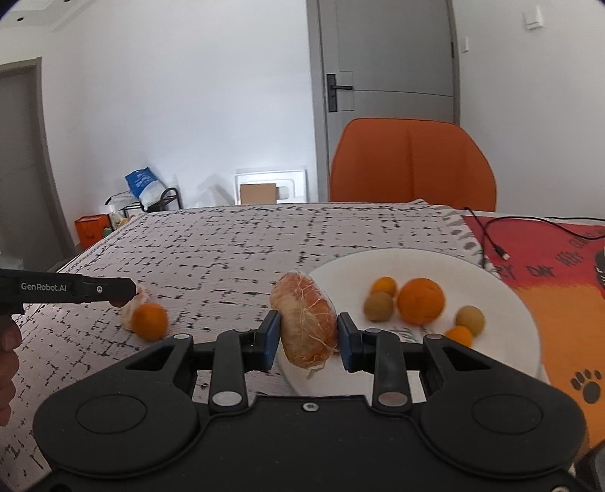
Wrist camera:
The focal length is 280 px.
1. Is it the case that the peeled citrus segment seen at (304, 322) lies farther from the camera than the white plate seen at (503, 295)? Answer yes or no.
No
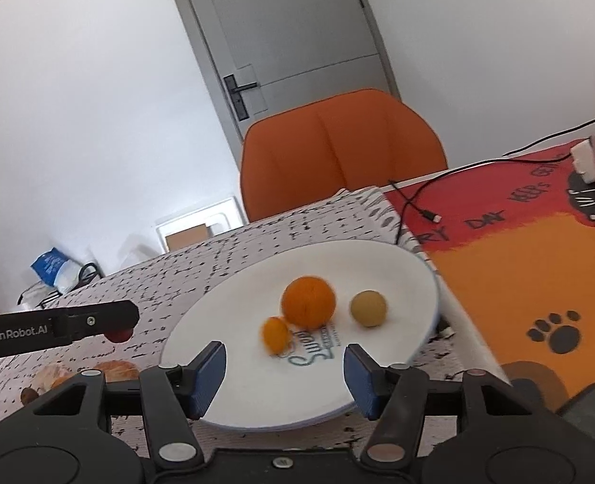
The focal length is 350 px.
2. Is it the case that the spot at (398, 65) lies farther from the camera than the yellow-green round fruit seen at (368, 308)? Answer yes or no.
Yes
